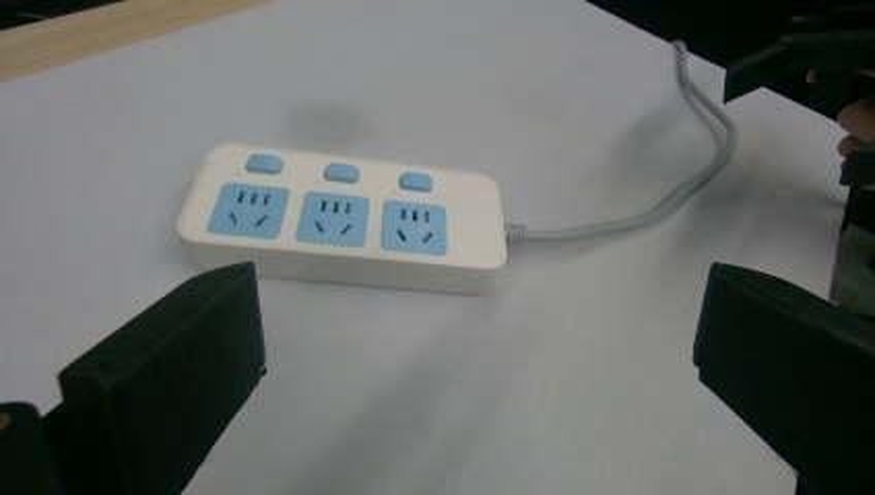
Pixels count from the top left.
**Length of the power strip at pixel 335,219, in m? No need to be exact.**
0.17 metres

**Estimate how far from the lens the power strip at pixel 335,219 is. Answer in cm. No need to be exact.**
23 centimetres

